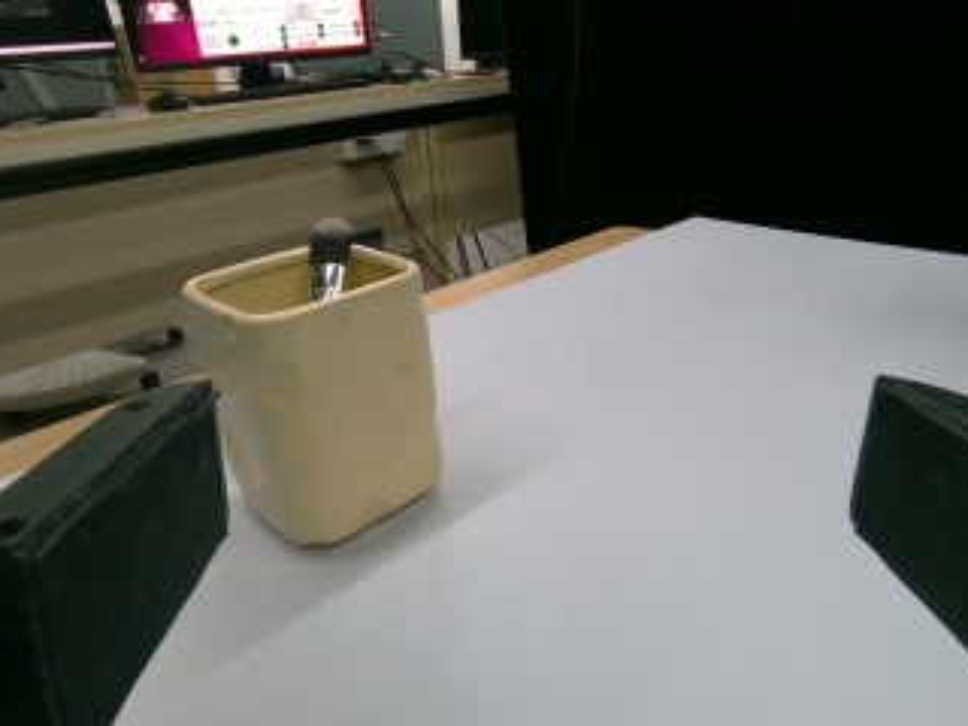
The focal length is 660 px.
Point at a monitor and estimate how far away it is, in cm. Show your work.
Position in the image: (186, 34)
Opposite edges: (128, 43), (370, 43)
Apparent size = 370 - 128 = 242 px
Physical size ≈ 61.9 cm
Distance from the camera = focal length × physical size / apparent size = 660 × 61.9 / 242 = 168.8 cm
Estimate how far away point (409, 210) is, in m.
1.754
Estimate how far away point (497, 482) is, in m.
0.318
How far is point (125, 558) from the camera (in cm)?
6.9
